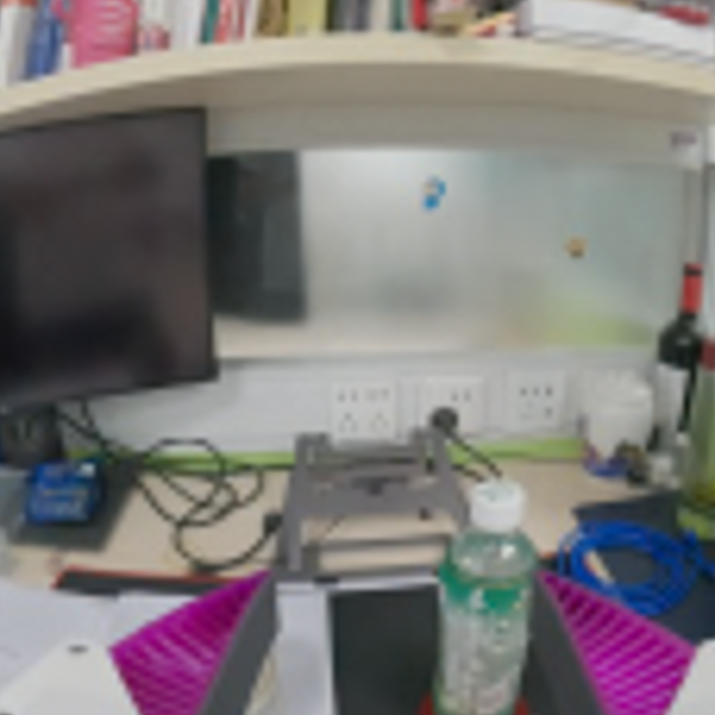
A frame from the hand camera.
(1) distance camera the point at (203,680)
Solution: 95 mm
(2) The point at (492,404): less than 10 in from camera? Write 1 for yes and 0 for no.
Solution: 0
